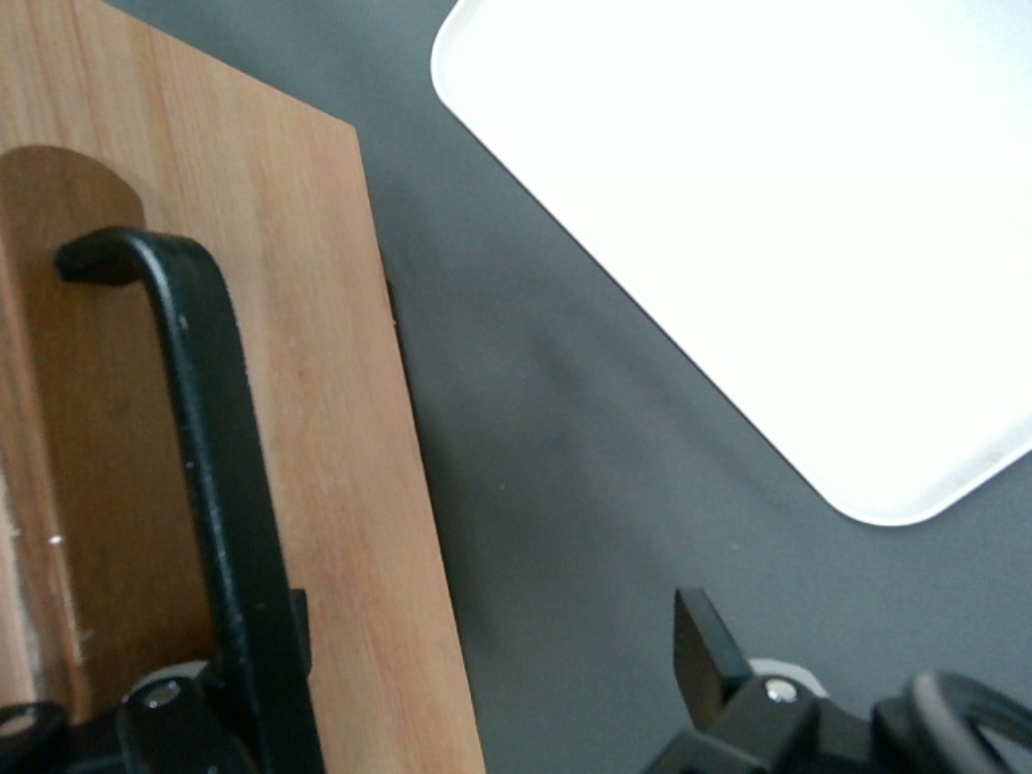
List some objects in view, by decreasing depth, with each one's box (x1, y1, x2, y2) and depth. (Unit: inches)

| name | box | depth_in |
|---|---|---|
| white plastic tray | [432, 0, 1032, 526] | 12.0 |
| wooden box | [0, 0, 482, 774] | 6.3 |

